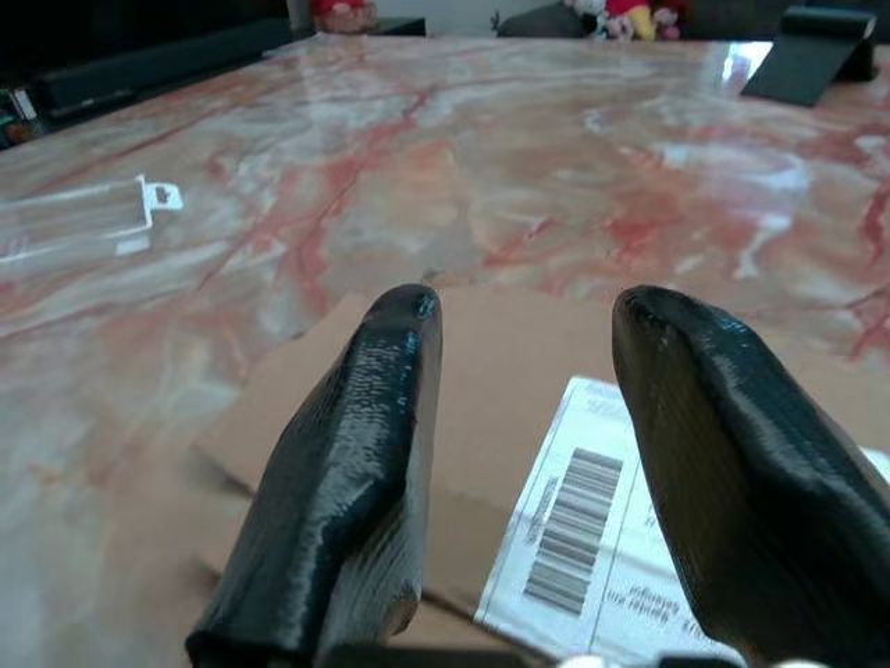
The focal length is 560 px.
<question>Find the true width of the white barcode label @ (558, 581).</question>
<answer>1.5cm.</answer>
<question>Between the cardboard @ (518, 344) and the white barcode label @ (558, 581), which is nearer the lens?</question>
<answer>The white barcode label.</answer>
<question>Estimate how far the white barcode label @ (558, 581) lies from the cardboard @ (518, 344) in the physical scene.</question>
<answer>10.5cm.</answer>
